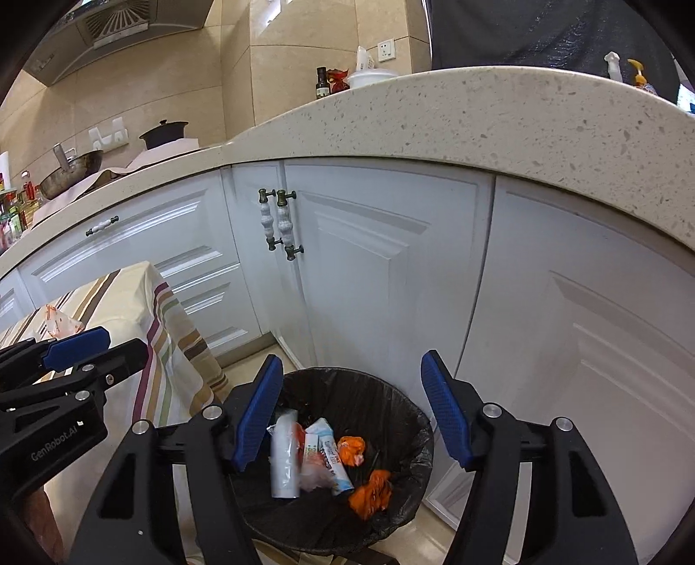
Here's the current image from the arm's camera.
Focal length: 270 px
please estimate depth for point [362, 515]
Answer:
9.9 inches
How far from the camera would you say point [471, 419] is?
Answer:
2.8 inches
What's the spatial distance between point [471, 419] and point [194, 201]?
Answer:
31.5 inches
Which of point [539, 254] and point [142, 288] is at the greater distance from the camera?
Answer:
Point [142, 288]
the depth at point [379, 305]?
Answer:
12.2 inches
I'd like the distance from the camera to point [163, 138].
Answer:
25.5 inches
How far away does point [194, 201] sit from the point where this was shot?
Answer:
25.0 inches
